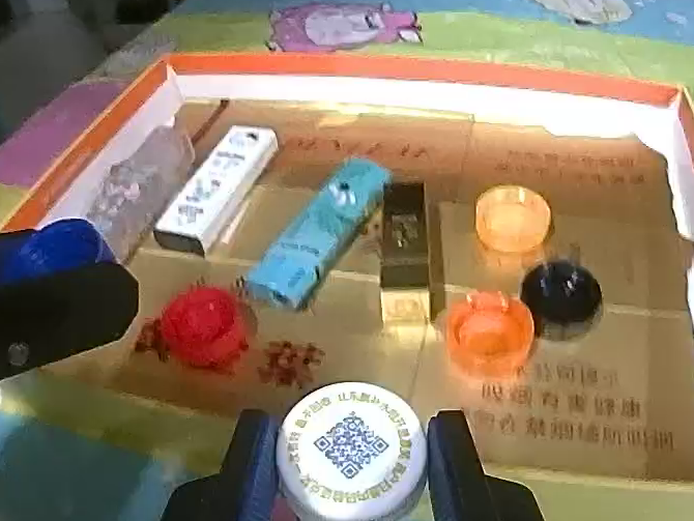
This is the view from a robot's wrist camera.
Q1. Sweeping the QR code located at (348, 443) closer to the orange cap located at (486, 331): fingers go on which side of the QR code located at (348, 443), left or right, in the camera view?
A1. Left

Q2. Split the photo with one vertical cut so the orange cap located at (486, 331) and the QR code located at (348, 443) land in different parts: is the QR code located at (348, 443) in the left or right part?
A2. Left

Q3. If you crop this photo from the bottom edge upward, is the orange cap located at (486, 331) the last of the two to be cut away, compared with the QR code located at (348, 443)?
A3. Yes

